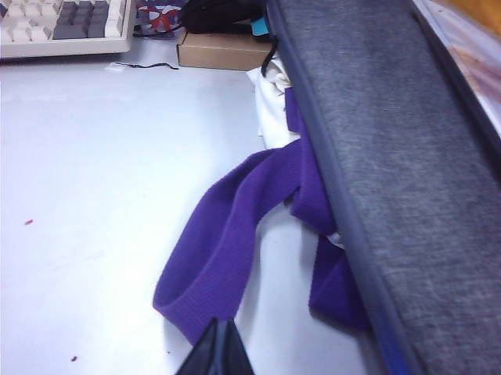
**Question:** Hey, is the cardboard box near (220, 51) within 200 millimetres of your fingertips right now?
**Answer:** No.

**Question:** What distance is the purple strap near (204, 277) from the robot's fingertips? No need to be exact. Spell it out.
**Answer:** One hundred two millimetres.

